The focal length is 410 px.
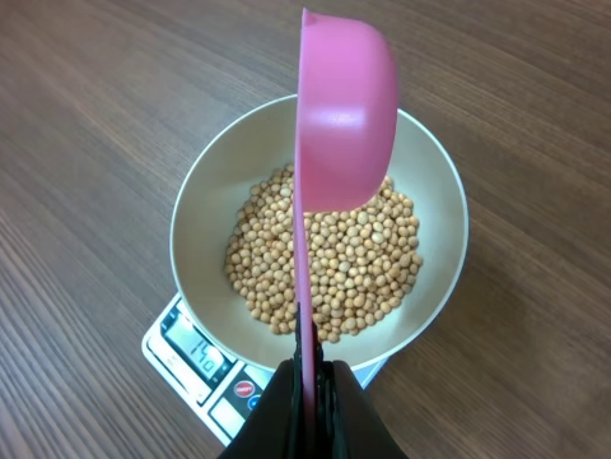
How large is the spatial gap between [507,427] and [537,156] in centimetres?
20.2

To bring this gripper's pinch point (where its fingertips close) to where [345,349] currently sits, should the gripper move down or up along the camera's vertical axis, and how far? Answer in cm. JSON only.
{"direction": "down", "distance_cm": 3.8}

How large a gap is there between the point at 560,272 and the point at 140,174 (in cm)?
36.4

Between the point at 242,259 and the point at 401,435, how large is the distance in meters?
0.160

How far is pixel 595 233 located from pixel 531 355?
0.101m

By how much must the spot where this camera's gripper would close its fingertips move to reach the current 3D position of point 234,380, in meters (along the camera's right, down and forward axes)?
(-0.052, 0.072, 0.198)

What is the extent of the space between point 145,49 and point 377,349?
409 mm

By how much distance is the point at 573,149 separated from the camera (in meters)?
0.316

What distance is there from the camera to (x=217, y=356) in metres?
0.301

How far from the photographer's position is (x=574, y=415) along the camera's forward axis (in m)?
0.258

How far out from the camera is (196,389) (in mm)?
299

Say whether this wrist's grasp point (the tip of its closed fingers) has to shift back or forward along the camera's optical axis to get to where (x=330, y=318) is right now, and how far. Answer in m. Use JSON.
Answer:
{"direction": "forward", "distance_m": 0.170}

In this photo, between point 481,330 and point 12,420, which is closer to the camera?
point 481,330

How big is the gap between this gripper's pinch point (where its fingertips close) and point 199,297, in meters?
0.159

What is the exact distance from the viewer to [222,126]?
394 mm

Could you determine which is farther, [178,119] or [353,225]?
[178,119]

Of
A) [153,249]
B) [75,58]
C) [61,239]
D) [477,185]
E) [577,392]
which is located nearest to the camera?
[577,392]

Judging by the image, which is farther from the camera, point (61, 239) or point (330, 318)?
point (61, 239)

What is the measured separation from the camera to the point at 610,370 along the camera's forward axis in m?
0.262

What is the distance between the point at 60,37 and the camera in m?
0.486

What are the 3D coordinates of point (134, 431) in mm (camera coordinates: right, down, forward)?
(-130, 153, 314)

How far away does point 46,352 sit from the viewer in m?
0.352

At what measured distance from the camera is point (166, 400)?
12.48 inches

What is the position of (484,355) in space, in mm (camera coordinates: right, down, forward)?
(124, 87, 281)

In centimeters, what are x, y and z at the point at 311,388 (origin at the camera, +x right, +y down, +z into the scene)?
(0.1, 3.1, 8.0)

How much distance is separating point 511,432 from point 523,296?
0.298 ft

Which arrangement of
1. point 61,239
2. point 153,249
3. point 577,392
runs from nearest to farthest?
1. point 577,392
2. point 153,249
3. point 61,239
